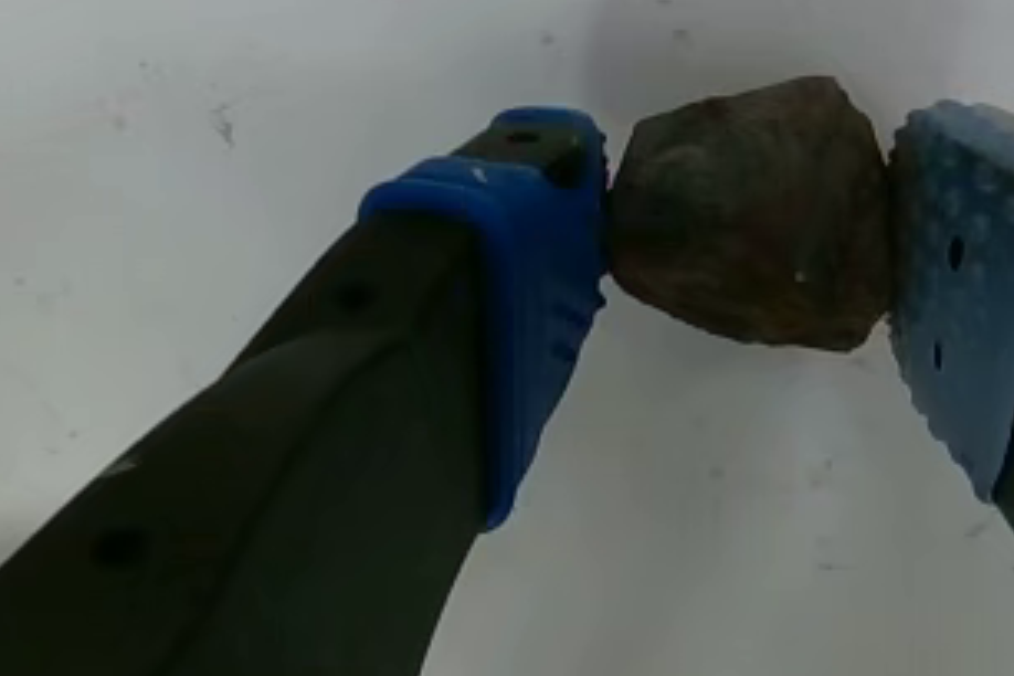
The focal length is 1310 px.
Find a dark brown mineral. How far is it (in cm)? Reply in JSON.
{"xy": [747, 220], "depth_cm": 12.2}
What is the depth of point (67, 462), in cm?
14.1
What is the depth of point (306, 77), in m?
0.122
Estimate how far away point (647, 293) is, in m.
0.130
